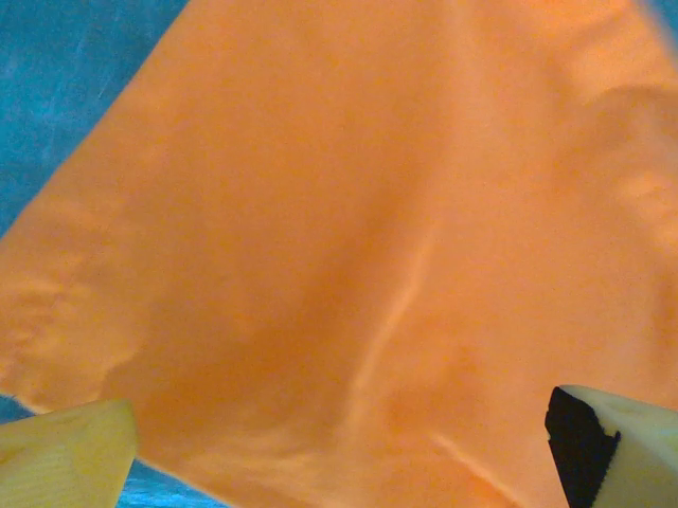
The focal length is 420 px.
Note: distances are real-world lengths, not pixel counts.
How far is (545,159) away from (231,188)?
175 mm

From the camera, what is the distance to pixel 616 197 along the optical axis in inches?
10.13

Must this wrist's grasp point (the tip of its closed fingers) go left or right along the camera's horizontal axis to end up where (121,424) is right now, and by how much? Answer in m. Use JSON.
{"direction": "left", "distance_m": 0.047}

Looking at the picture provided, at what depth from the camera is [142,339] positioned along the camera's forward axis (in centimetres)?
14.5

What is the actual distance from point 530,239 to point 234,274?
0.160m

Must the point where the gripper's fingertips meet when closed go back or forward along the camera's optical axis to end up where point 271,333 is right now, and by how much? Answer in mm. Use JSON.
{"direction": "forward", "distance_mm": 71}

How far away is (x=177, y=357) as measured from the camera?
150 millimetres

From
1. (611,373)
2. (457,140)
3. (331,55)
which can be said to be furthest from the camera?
(611,373)

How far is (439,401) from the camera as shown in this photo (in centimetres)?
19.9

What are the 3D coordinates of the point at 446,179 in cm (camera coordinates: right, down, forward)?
(5.5, -3.7, 20.2)

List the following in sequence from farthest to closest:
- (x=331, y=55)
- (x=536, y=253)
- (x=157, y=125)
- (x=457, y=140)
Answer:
(x=536, y=253), (x=457, y=140), (x=331, y=55), (x=157, y=125)

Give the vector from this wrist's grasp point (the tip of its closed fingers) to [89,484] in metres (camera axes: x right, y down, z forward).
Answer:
(-0.048, 0.009, -0.015)

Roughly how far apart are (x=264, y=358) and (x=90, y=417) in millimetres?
85

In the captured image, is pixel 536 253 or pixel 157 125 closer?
pixel 157 125

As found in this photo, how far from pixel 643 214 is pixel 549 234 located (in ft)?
0.300

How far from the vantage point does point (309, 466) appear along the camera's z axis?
0.561 ft

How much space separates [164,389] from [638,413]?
0.138 metres

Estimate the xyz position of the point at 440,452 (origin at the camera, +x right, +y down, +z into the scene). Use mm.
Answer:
(51, 95, 199)

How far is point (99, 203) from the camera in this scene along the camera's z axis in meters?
0.140

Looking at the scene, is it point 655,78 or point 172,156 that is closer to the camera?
point 172,156

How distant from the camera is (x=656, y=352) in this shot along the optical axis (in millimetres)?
274

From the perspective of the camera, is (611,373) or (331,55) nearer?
(331,55)

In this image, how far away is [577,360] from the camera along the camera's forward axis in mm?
241

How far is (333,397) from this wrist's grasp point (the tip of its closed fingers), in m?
0.086

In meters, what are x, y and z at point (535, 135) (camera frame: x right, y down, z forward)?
(0.111, -0.066, 0.228)

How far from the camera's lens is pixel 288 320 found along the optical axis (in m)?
0.167

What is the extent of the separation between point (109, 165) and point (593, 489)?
0.523ft
